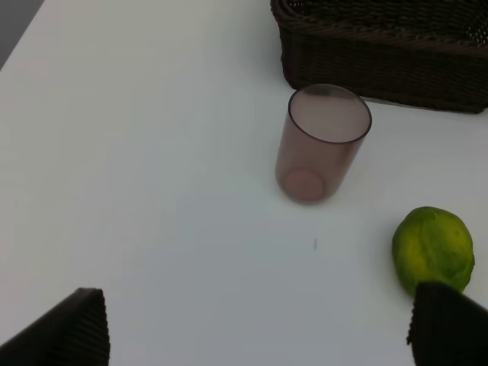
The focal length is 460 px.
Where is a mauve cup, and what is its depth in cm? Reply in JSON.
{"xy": [320, 144], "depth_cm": 35.5}
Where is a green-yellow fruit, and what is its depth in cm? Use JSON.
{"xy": [433, 248], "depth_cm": 36.0}
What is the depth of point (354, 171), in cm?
46.7
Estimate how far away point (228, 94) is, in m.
0.511
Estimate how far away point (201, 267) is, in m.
0.386
